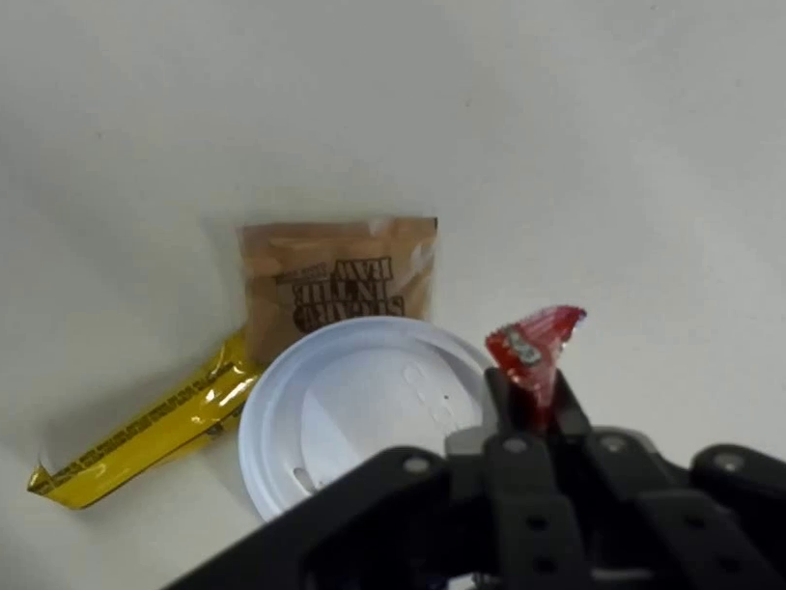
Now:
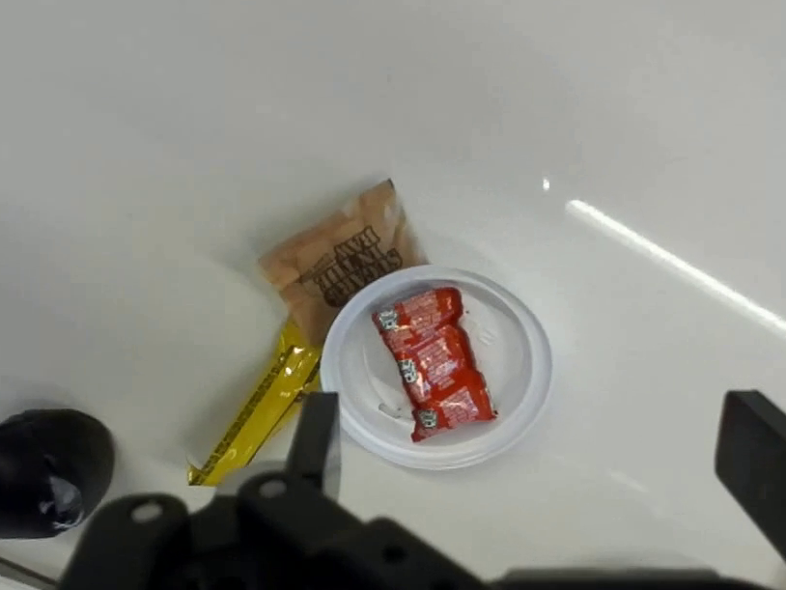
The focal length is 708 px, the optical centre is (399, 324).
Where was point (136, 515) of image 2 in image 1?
on the gripper
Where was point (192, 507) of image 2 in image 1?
[19, 520]
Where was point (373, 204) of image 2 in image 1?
[405, 235]
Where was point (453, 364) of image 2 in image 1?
hidden
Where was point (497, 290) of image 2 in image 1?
hidden
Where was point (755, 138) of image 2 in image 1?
out of view
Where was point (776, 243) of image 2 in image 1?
out of view
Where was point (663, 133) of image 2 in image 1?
[748, 281]
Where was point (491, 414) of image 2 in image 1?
hidden
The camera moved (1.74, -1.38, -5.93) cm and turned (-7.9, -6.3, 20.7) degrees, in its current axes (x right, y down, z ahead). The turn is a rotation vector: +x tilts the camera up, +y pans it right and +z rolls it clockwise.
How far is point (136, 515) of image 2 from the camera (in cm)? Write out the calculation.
Match in image 1: it moves with the camera, so can't triangulate
Depth by eye ≈ 10.5 cm
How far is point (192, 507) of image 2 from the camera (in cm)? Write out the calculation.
Match in image 1: (19, 520)
Lens distortion: small
With the camera's turn undone = (19, 520) rotated by (7.9, 6.3, -20.7) degrees = (192, 511)
Parallax in y = 511 - 507 = 4 px, too small to triangulate
Depth by eye ≈ 34.0 cm
